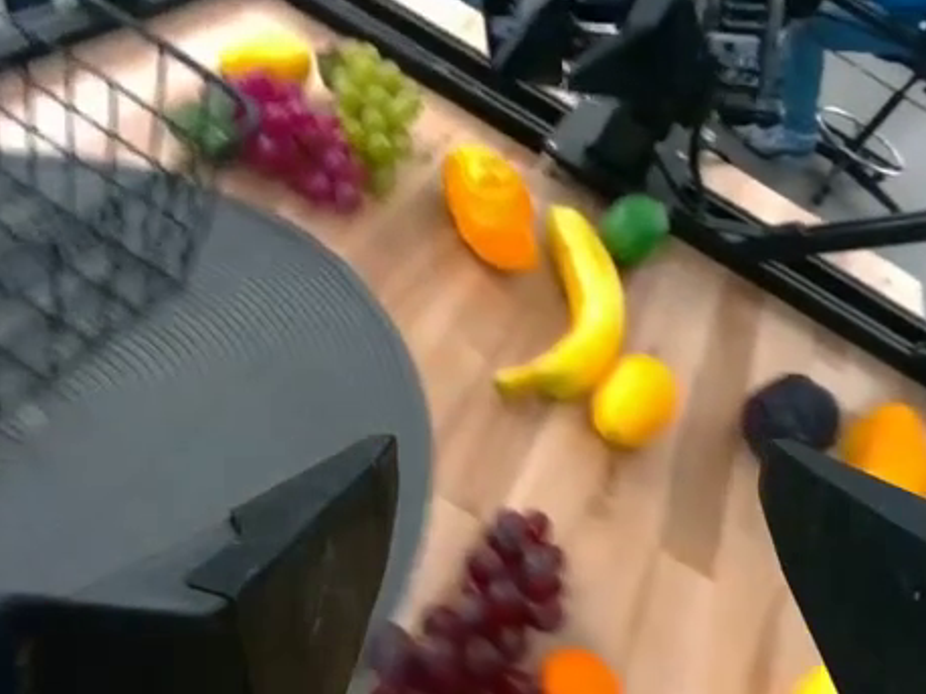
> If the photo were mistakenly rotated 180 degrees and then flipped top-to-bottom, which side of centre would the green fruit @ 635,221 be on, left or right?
left
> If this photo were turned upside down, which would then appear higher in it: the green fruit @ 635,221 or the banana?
the banana
